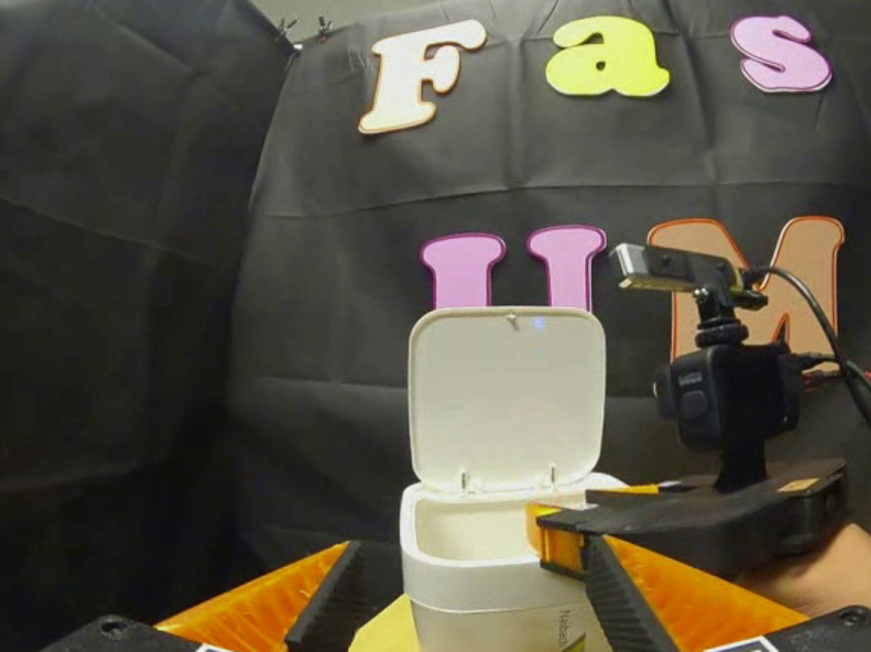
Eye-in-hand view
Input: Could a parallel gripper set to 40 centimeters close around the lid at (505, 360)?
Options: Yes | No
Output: Yes
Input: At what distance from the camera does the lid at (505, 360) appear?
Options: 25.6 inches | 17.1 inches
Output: 17.1 inches
